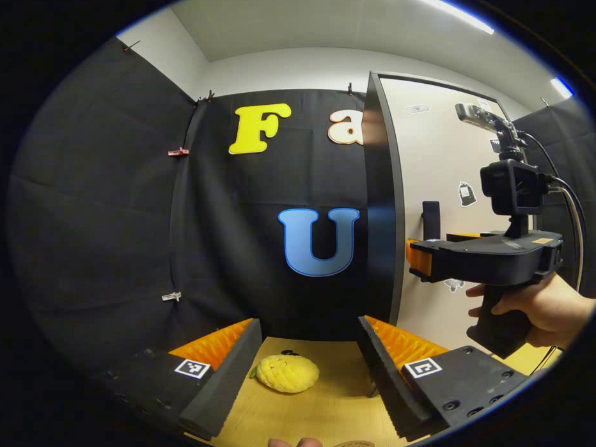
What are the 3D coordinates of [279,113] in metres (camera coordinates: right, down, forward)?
(-0.095, -0.604, 0.857)

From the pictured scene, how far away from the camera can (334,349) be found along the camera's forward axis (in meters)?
0.67

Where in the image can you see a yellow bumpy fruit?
(286,372)

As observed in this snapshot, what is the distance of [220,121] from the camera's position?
86.7 cm

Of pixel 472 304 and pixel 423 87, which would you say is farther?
pixel 423 87

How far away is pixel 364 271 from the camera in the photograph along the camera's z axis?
760 mm

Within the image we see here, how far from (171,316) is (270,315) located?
46.0 cm

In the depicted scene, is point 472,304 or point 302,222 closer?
point 472,304

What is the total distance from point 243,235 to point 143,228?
424 mm

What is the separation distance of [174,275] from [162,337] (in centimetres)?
33.3

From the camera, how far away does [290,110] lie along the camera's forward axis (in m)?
0.86

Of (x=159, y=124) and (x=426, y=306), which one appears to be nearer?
(x=426, y=306)

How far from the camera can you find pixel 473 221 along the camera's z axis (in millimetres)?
263

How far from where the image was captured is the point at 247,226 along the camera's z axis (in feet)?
2.67

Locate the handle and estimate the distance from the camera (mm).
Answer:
[431,220], 264 mm

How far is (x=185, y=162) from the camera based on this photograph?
0.84 meters

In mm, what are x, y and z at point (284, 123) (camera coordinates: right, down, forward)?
(-69, -527, 848)

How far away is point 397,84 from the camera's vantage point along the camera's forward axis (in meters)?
0.31

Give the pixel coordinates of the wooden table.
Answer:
(315,415)

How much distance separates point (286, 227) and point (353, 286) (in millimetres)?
384
